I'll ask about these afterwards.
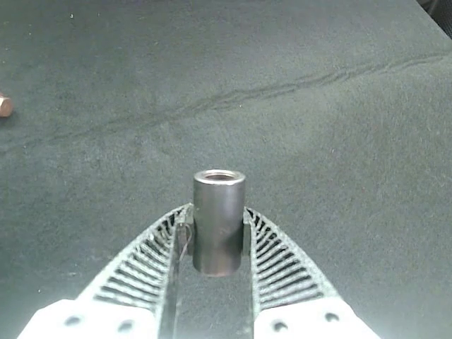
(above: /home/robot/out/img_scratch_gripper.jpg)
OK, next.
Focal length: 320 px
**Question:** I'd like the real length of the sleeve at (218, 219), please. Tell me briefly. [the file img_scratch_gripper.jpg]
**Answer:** Roughly 42 millimetres.

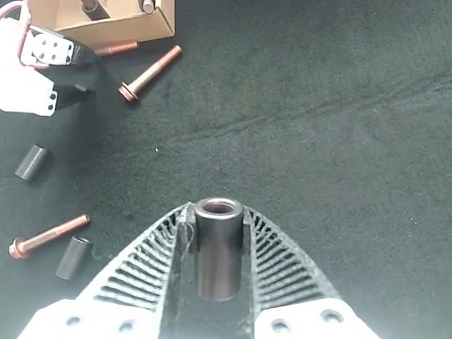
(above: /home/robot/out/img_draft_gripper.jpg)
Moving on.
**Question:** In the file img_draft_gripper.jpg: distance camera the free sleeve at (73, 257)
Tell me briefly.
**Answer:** Approximately 270 millimetres.

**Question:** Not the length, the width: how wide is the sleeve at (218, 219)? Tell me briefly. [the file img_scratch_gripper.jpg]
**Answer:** Something like 19 millimetres.

